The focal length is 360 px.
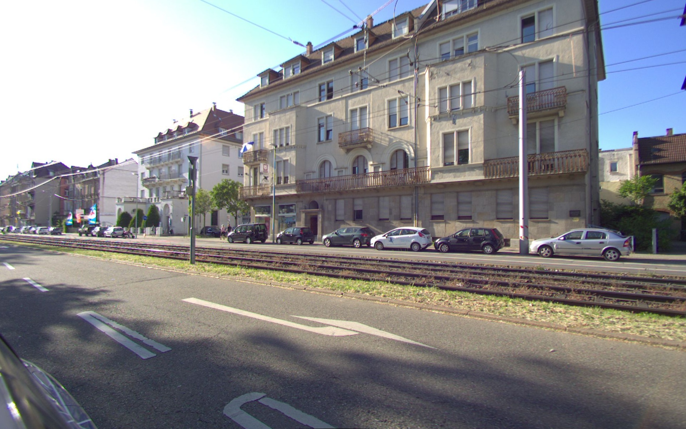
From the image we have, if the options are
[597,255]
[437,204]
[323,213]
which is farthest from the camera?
[323,213]

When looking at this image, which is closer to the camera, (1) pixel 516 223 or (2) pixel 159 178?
(1) pixel 516 223

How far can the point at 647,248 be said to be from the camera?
20312 millimetres

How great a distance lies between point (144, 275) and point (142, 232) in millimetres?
53344

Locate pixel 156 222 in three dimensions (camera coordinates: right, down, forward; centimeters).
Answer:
(-2895, 140, 5687)

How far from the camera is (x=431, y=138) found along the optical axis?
25.5 meters

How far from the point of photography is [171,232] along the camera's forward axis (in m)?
53.8

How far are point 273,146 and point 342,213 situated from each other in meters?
8.69

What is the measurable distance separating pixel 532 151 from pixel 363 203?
511 inches

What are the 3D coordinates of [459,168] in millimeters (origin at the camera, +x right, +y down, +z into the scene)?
(8261, -2990, 24245)

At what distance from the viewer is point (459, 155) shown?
24593 millimetres

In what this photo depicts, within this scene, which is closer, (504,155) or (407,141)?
(504,155)

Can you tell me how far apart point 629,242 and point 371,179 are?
17363mm

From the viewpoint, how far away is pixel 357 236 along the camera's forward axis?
2499cm

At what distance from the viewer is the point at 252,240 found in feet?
103

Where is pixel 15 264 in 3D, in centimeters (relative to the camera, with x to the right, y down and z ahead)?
(-1187, 184, 1315)

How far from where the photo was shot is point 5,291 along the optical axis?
7874 mm

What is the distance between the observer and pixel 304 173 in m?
34.2

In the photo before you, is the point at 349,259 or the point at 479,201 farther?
the point at 479,201

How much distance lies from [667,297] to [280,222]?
3242 cm

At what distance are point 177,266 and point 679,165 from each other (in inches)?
1843

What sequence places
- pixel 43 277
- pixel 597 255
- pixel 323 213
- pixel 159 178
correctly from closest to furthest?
pixel 43 277 → pixel 597 255 → pixel 323 213 → pixel 159 178

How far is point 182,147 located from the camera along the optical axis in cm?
6113
